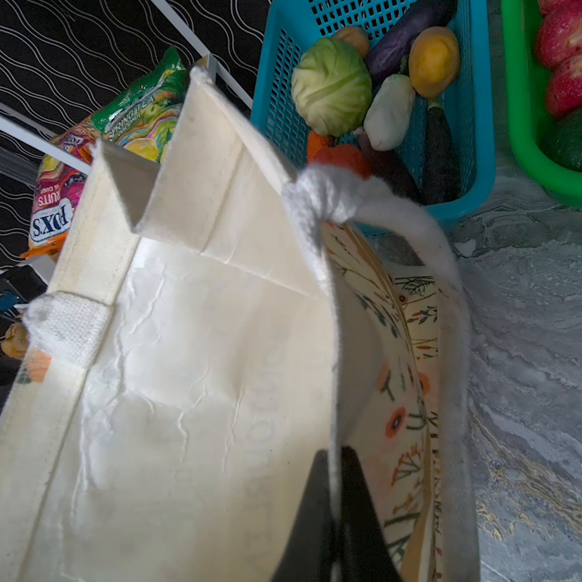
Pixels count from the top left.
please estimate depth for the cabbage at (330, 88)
roughly 36.5 centimeters
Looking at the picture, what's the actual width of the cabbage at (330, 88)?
roughly 9.1 centimeters
